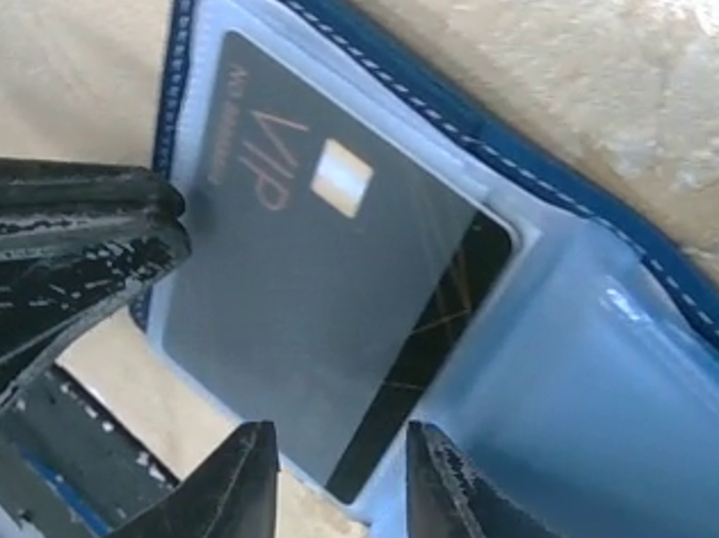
the spot at 459,516 vs the spot at 516,178 nearer camera:
the spot at 459,516
z offset the spot at 135,28 from the spot at 681,53:
76 millimeters
the spot at 676,101 distance from lens:
109 millimeters
the spot at 560,484 depth from viewpoint:
134 millimeters
the spot at 594,85 camera distance:
116 millimeters
the spot at 516,178 to the spot at 135,28 dist:
97 millimeters
